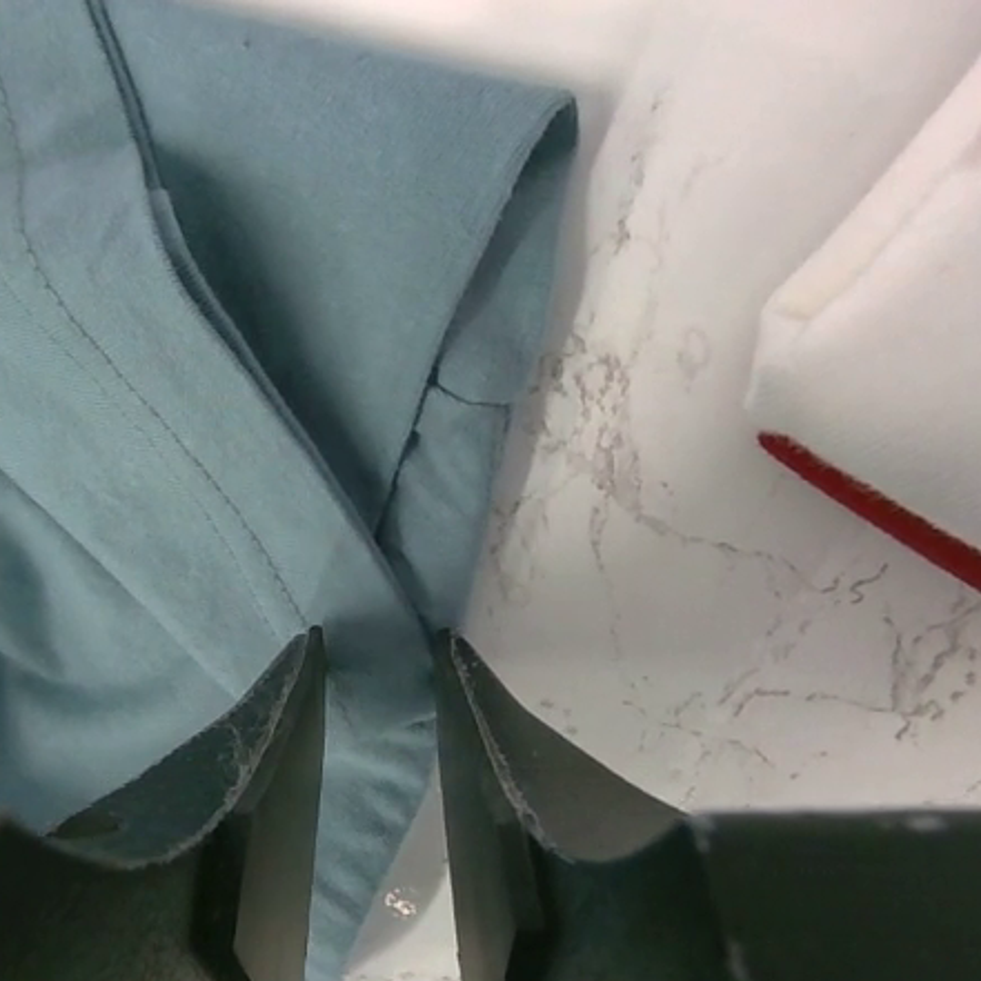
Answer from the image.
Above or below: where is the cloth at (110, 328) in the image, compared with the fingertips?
above

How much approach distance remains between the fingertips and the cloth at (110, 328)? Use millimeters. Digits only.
26

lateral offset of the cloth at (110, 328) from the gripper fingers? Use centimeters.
left by 3.9

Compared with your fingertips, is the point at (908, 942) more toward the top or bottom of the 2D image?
bottom

